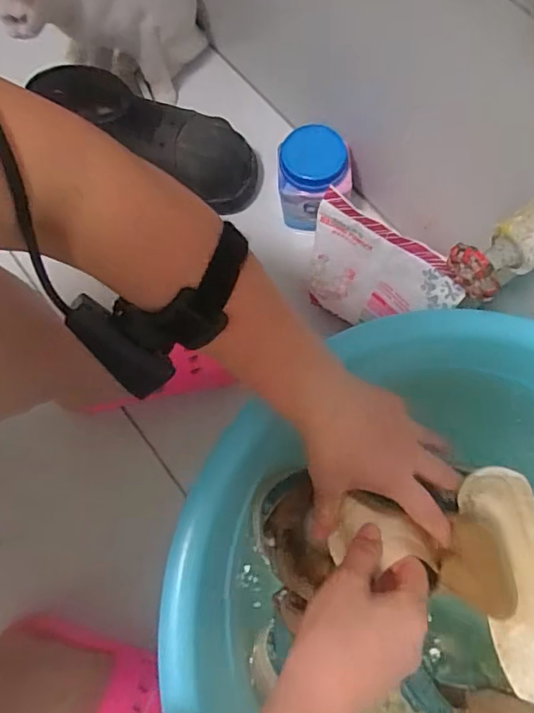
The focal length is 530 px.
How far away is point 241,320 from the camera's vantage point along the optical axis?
1.032ft

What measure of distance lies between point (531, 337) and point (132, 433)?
0.435 metres

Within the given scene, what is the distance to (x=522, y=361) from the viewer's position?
17.42 inches

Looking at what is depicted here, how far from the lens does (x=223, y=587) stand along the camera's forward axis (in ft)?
1.545

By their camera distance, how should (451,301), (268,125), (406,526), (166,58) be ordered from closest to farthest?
(406,526), (451,301), (166,58), (268,125)

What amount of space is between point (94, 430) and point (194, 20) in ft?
1.761

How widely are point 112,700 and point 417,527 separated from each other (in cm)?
34.2

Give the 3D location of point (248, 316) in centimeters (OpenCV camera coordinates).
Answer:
(-0.9, -2.6, 31.3)

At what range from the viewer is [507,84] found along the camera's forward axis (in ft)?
1.445

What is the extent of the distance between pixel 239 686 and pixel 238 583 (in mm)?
70

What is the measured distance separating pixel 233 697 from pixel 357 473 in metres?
0.202

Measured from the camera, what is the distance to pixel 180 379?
0.602 metres

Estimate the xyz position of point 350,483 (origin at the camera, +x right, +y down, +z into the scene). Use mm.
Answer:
(64, 89, 402)

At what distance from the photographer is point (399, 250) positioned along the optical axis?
0.463 m

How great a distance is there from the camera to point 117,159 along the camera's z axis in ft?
0.866

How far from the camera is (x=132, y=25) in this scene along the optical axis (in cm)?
58.7

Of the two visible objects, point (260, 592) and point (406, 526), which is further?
point (260, 592)

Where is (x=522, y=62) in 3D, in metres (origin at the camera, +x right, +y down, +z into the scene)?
(0.222, -0.257, 0.410)

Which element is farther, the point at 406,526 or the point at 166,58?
the point at 166,58

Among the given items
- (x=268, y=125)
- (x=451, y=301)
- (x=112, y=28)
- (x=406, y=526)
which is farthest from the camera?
(x=268, y=125)

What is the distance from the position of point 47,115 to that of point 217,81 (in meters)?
0.537

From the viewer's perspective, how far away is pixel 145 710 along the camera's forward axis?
55.8 cm

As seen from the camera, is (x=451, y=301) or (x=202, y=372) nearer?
(x=451, y=301)
